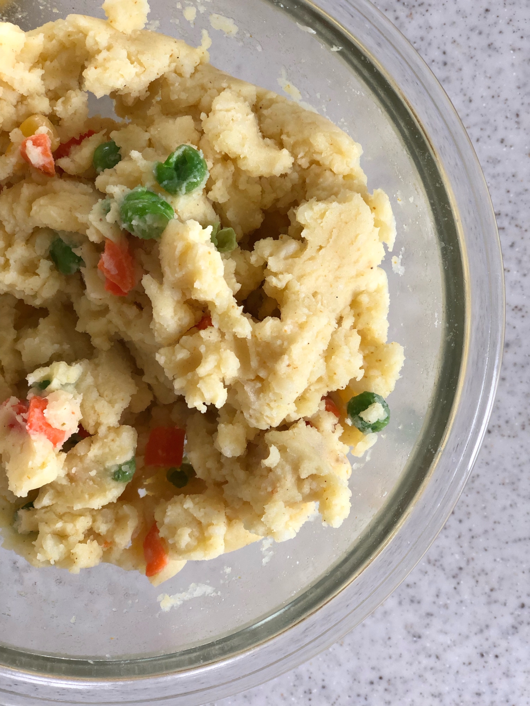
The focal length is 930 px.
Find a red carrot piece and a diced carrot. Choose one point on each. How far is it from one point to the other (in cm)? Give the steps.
Red carrot piece: at (154, 552), depth ≈ 18.5 cm
Diced carrot: at (117, 267), depth ≈ 17.2 cm
Gap in the image plane ≈ 5.6 cm
Depth gap = 18.5 - 17.2 = 1.3 cm
Distance = √(gap in the image plane² + depth gap²) = √(5.6² + 1.3²) = 5.7 cm
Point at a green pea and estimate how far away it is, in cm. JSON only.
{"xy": [182, 171], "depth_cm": 16.7}
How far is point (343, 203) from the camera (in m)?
0.171
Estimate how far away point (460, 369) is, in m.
0.199
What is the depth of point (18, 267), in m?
0.176
